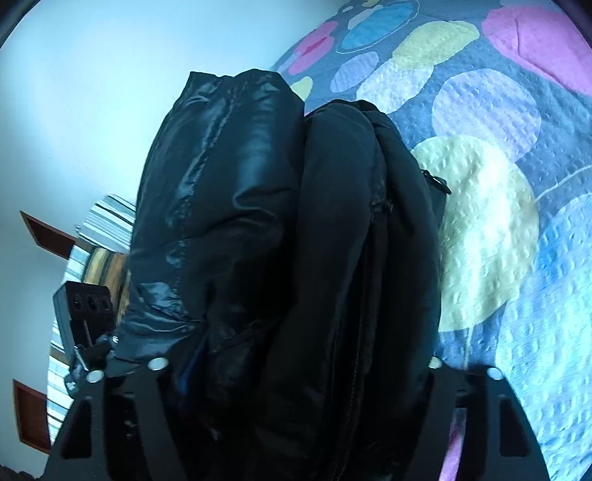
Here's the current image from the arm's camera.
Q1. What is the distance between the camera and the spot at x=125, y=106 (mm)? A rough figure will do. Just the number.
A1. 622

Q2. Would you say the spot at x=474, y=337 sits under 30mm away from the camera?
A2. no

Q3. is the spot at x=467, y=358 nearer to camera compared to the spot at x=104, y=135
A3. yes

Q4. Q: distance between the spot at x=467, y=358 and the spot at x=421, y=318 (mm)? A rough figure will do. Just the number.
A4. 28

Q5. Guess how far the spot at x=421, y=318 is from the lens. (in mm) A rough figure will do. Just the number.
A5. 66

